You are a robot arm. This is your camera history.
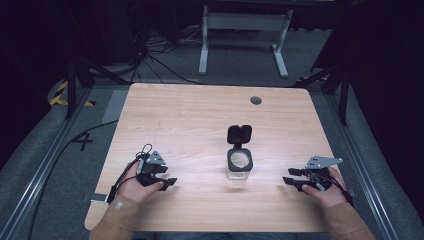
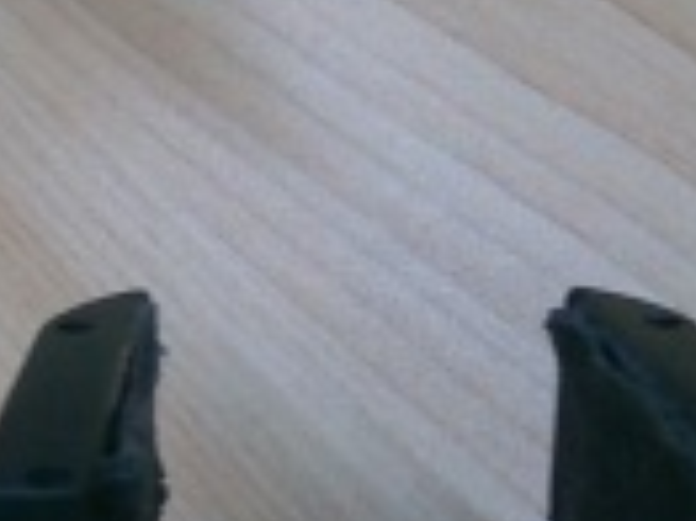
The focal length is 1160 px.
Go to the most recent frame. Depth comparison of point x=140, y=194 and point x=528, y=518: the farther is point x=140, y=194.
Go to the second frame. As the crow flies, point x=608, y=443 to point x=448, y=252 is 56 millimetres.
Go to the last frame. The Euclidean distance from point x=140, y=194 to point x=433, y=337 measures 41 millimetres.
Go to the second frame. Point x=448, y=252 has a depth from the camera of 140 millimetres.
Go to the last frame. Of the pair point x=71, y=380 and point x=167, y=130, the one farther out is point x=167, y=130.
